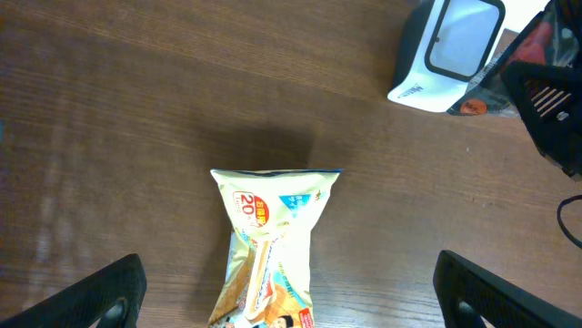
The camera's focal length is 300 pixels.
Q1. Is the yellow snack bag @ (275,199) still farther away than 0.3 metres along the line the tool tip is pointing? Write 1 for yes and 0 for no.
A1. 0

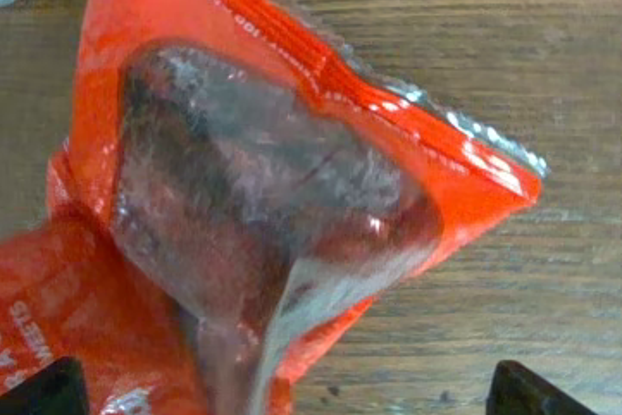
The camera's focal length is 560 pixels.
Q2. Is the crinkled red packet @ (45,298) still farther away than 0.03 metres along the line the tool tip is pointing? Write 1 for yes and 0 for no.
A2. 0

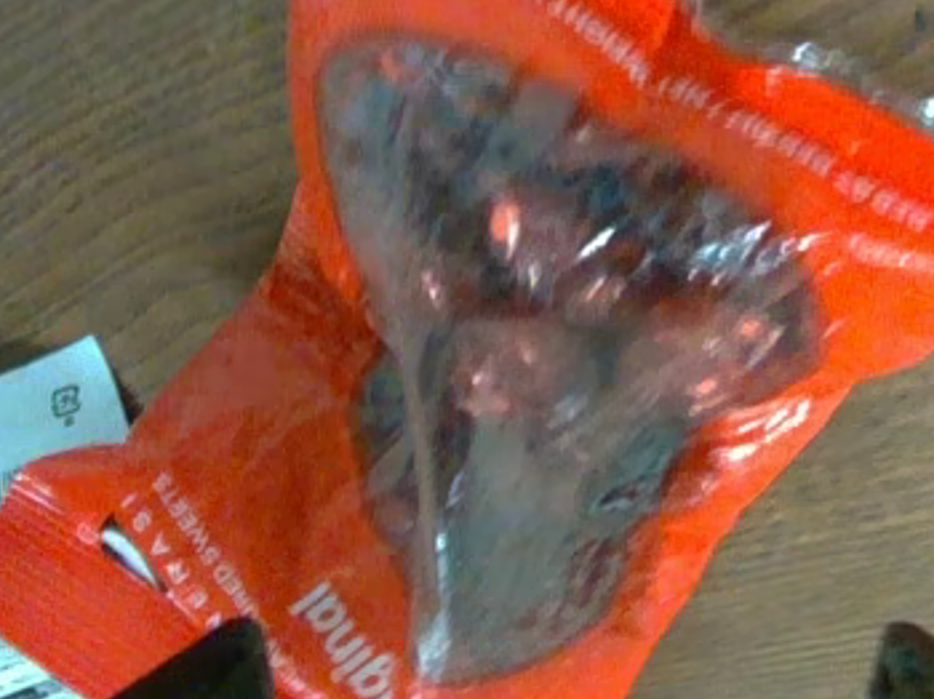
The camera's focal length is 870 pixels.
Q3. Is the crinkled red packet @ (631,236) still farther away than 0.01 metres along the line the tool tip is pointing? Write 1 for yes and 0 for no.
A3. 1

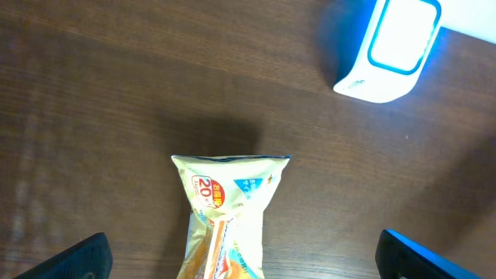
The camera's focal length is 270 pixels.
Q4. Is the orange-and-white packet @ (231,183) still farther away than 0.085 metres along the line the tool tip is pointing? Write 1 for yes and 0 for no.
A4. 1

